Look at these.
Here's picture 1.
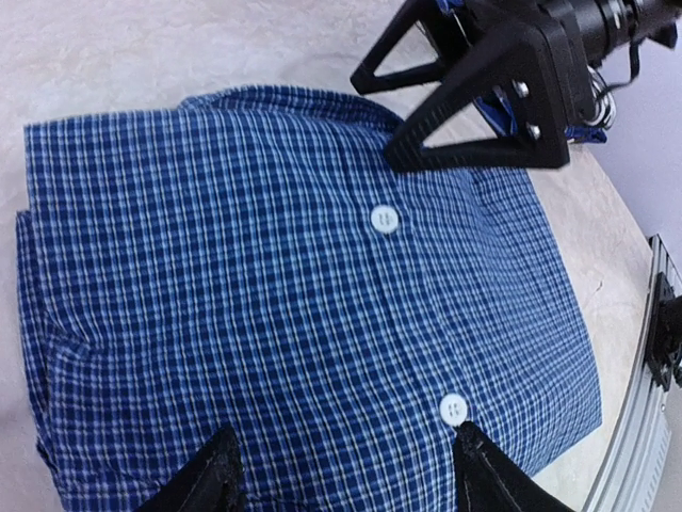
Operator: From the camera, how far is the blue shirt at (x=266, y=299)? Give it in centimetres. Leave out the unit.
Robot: 14.2
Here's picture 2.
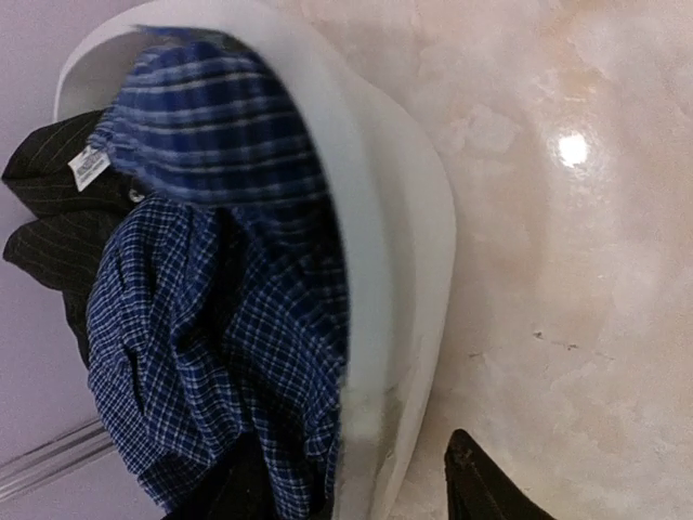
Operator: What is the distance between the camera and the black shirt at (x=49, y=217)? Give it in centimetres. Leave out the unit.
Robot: 20.8
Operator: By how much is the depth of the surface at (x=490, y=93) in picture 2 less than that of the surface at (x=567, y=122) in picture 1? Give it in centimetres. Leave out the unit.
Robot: 2.0
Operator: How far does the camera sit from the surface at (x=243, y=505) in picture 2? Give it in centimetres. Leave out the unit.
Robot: 7.6
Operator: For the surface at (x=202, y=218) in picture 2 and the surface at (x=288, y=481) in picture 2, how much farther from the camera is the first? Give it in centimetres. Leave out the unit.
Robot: 2.1
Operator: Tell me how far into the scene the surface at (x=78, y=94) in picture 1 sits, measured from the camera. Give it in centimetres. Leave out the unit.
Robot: 17.8
